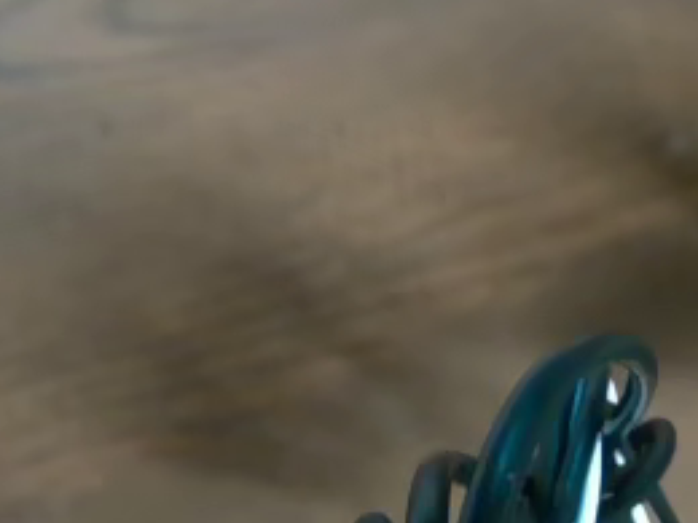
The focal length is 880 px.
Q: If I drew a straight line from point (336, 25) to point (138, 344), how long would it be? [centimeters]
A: approx. 22.2 centimeters
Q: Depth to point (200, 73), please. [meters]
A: approx. 0.490 meters
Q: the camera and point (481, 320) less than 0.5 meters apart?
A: yes
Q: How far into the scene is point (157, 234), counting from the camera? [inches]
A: approx. 17.4 inches
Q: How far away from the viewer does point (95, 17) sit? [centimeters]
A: approx. 50.3 centimeters
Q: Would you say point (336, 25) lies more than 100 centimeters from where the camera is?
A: no
